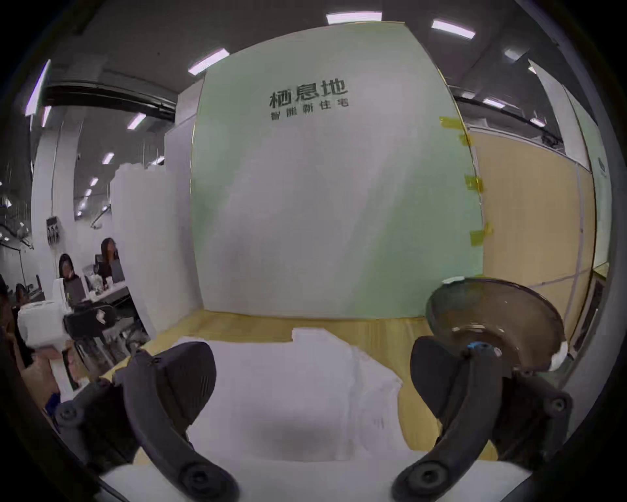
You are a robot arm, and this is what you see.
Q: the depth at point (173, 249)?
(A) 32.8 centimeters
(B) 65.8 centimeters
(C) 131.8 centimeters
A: B
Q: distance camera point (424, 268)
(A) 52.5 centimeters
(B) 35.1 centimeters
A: A
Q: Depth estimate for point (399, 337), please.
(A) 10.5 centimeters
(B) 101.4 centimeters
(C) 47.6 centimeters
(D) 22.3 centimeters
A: C
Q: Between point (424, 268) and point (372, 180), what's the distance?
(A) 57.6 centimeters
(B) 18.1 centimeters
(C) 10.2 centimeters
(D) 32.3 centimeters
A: D
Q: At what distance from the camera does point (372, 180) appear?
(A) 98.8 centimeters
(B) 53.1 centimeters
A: B
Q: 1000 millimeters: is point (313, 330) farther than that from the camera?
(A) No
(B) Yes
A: A
